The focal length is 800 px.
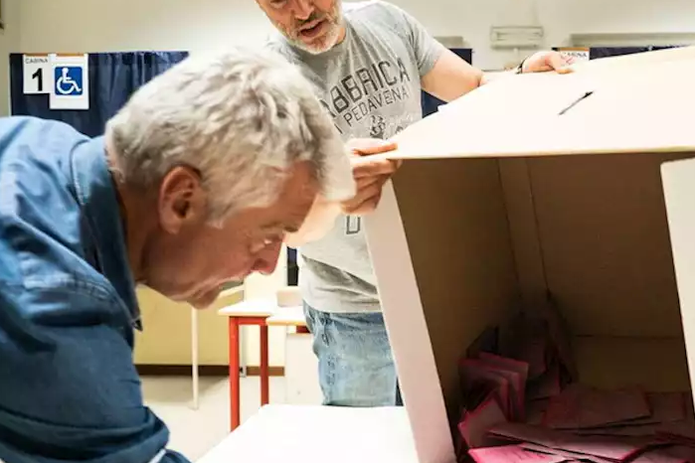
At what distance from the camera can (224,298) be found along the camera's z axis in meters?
4.61

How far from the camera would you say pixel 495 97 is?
1.06 m

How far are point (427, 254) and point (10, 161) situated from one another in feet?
1.59

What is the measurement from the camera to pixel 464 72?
5.23 ft

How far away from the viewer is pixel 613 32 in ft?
14.8

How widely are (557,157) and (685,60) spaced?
0.24m

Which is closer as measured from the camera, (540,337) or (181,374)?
(540,337)

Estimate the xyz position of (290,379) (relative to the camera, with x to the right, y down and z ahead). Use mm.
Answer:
(-243, 653, 3561)

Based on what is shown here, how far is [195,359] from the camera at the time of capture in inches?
160

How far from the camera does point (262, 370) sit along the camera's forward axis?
333 cm

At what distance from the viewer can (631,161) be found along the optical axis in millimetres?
1156

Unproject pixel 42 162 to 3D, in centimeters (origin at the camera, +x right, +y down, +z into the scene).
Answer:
(-23, -5, 64)

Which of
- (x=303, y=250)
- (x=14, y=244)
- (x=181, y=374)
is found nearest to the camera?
(x=14, y=244)

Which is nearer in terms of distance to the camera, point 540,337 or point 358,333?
point 540,337

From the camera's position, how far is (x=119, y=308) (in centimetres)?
57

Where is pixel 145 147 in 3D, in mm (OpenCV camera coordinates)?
(-150, -63, 632)

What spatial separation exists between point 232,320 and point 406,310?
256cm

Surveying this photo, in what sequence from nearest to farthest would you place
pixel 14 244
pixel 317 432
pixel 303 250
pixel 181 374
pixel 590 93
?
pixel 14 244
pixel 590 93
pixel 317 432
pixel 303 250
pixel 181 374

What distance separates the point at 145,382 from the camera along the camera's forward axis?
4.69m

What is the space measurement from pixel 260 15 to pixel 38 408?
4654 millimetres

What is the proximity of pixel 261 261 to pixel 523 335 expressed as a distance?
0.61 meters

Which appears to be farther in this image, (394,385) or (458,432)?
(394,385)

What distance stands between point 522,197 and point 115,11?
4.39 m
